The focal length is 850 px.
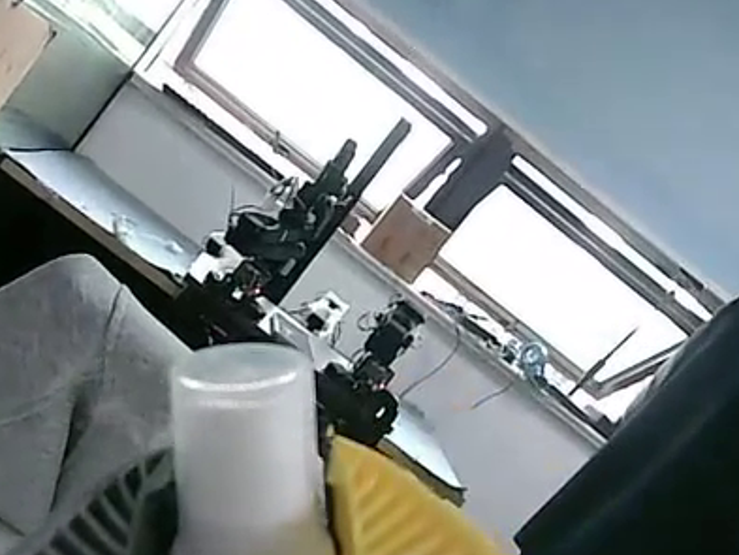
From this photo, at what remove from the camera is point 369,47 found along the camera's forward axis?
6.627 feet

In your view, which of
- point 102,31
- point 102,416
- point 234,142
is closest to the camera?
point 102,416

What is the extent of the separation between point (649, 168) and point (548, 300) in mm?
419

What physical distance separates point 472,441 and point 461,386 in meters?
0.16

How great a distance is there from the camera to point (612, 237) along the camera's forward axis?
2224 mm

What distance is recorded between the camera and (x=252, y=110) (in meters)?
2.07

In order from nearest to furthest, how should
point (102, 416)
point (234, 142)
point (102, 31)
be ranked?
point (102, 416)
point (102, 31)
point (234, 142)

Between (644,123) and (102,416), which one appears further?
(644,123)

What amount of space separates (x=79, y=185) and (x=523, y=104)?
1062 millimetres

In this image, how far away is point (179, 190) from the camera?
6.692ft

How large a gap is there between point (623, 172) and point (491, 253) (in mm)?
374

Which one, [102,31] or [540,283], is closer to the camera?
[102,31]

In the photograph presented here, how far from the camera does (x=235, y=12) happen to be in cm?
201.2

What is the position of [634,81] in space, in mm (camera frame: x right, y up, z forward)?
(623, 463, 2094)

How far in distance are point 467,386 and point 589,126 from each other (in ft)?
2.42

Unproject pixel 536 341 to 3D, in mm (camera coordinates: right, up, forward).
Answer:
(448, -172, 2346)

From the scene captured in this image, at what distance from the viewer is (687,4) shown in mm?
2068

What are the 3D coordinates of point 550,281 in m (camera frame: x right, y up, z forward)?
(0.474, -0.010, 2.308)

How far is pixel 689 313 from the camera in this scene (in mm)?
2258

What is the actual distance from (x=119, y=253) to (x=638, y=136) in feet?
4.28

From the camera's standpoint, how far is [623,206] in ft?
7.11

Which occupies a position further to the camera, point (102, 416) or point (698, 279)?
point (698, 279)

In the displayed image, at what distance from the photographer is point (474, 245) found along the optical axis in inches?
89.20
